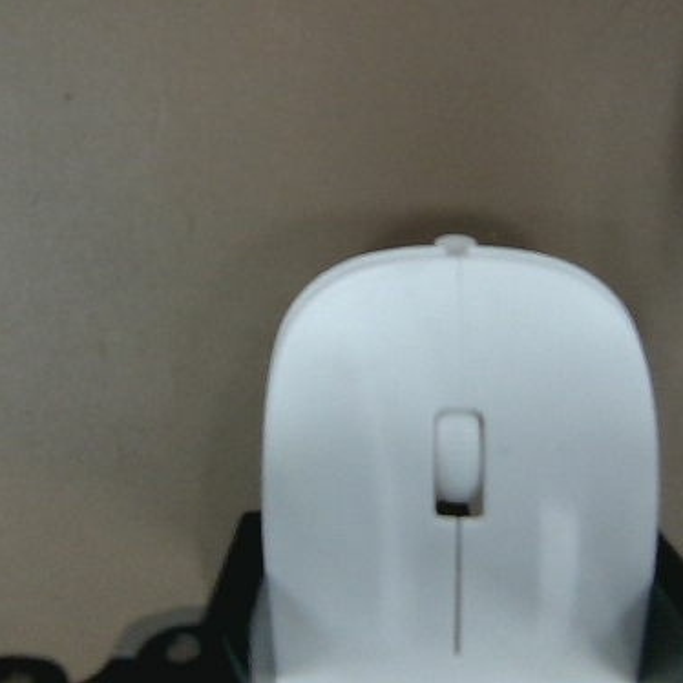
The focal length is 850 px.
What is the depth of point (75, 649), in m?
0.169
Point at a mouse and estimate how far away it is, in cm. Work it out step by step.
Position in the image: (459, 424)
Edge pixels: (263, 460), (656, 460)
Apparent size = 656 - 263 = 393 px
Real size ~ 5.6 cm
Distance = focal length * real size / apparent size = 850 * 5.6 / 393 = 12.1 cm
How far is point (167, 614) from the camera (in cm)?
16.4
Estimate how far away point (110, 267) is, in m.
0.137
